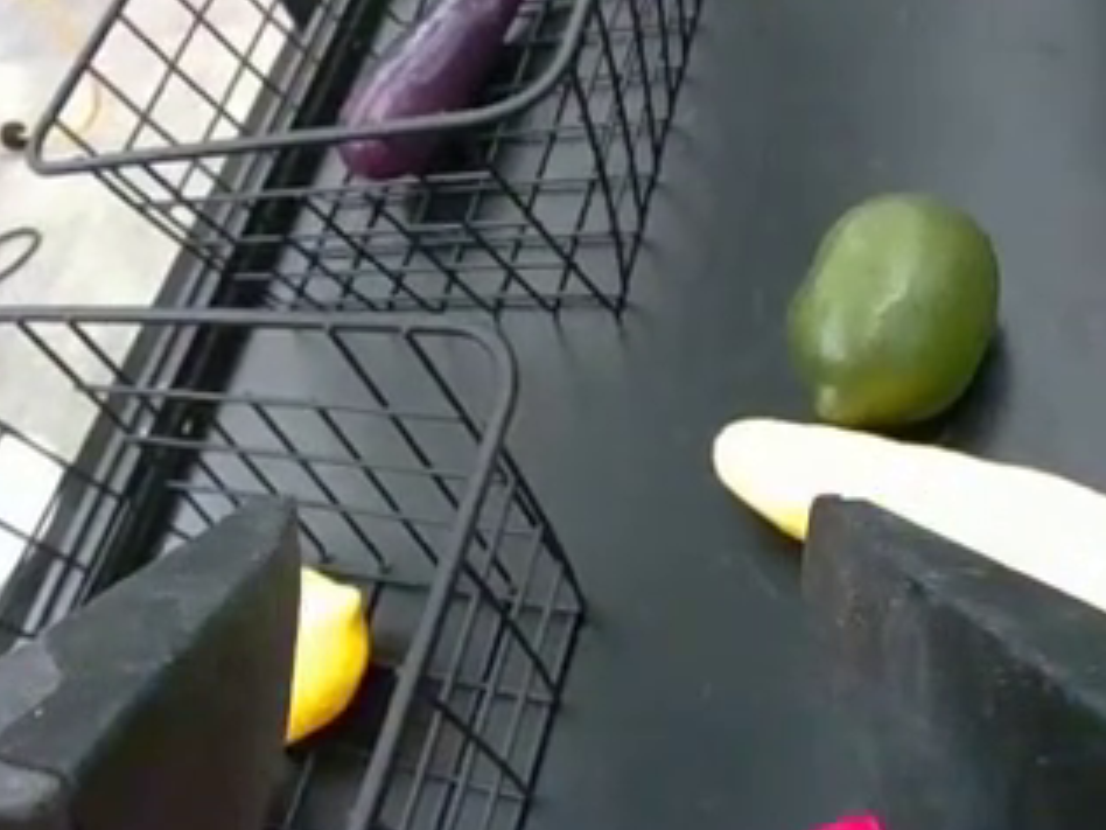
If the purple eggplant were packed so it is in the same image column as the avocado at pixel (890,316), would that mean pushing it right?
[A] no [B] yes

B

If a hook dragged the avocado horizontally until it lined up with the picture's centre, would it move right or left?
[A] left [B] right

A

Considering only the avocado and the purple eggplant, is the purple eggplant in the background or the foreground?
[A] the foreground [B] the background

B

